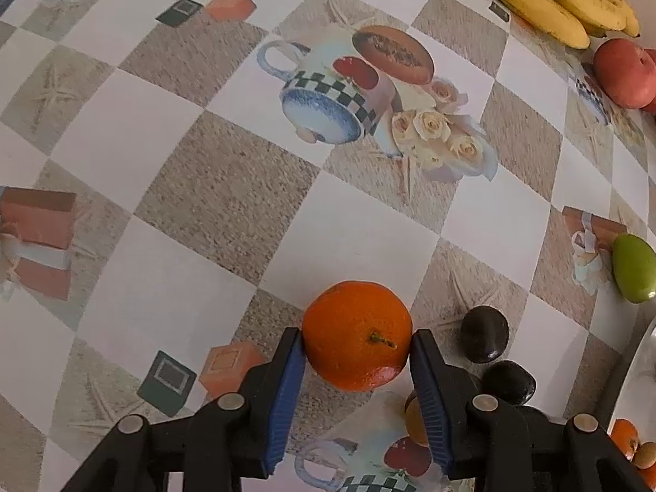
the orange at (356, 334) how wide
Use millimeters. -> The orange at (356, 334): about 36 millimeters.
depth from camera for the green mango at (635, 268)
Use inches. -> Its depth is about 7.0 inches.
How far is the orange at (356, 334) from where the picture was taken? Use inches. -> That's 4.2 inches.
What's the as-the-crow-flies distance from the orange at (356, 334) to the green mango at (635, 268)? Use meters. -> That's roughly 0.205 meters.
